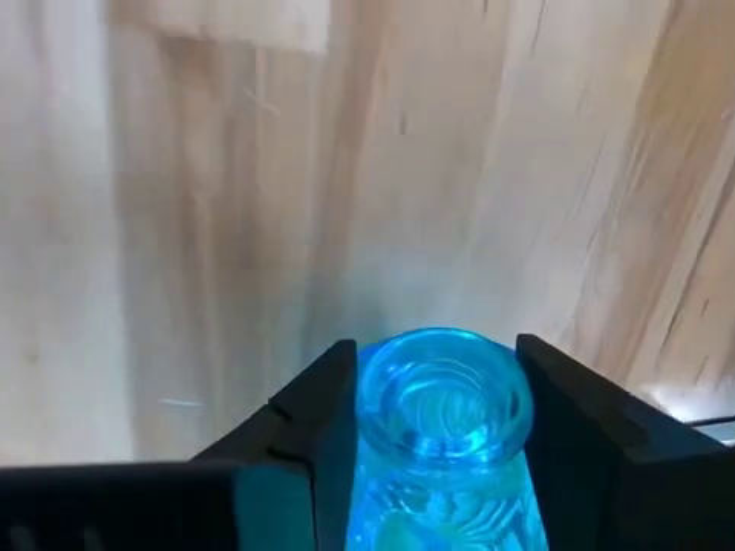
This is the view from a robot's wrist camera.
Who's farther from the camera here, point (339, 58) or point (437, 277)?
Answer:
I'd go with point (437, 277).
Who's farther from the camera here, point (544, 418) or point (729, 48)?
Answer:
I'd go with point (729, 48).
Who's farther from the camera here, point (366, 147) or point (340, 446)?
Answer:
I'd go with point (366, 147).
